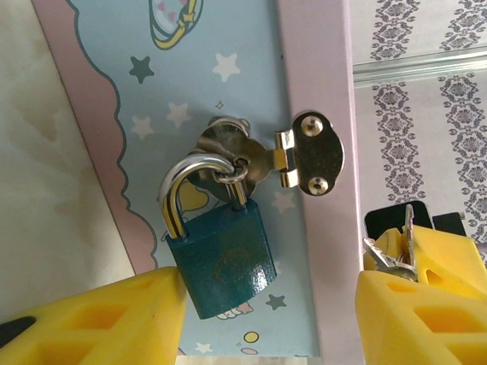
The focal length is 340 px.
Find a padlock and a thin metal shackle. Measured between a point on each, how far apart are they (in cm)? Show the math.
Padlock: at (220, 251), depth ≈ 8.5 cm
Thin metal shackle: at (196, 161), depth ≈ 8.0 cm
Difference in the image plane ≈ 2.3 cm
Depth difference = 8.5 - 8.0 = 0.5 cm
Distance = √(difference in the image plane² + depth difference²) = √(2.3² + 0.5²) = 2.4 cm
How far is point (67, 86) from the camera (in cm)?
8.9
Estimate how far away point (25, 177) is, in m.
0.076
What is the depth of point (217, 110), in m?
0.085
